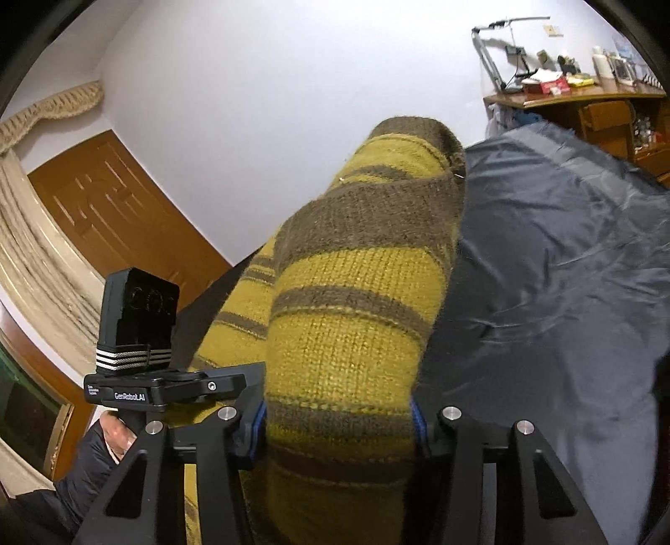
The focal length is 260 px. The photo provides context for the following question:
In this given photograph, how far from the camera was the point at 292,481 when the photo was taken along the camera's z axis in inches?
2.55

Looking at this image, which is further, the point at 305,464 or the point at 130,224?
the point at 130,224

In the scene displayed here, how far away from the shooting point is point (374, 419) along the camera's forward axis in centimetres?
6.6

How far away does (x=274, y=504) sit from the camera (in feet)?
0.21

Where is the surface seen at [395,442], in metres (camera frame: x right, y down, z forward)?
(0.018, 0.048, 0.067)

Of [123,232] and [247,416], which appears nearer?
[247,416]

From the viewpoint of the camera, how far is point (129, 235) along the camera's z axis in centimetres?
119.2

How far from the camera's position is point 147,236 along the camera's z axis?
1331 millimetres

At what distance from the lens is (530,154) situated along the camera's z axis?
0.22m

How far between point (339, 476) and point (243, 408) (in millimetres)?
40

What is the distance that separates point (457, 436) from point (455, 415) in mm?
11

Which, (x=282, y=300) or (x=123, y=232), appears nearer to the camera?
(x=282, y=300)

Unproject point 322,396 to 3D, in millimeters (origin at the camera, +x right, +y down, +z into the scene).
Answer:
(-4, 31, 68)

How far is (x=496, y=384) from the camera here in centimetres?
11.8

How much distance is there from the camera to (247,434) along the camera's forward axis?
0.222 ft

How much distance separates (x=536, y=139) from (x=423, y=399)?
1.169 ft

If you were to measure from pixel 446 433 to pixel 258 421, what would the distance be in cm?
6.0
